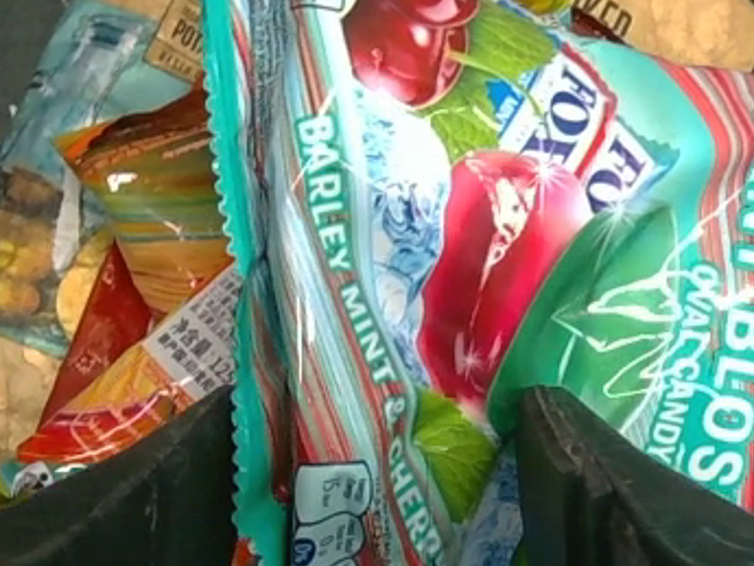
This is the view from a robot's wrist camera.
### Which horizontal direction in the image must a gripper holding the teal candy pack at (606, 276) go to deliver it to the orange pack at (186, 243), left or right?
Left

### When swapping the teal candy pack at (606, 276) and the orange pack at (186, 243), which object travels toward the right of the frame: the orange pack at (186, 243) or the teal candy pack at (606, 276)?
The orange pack

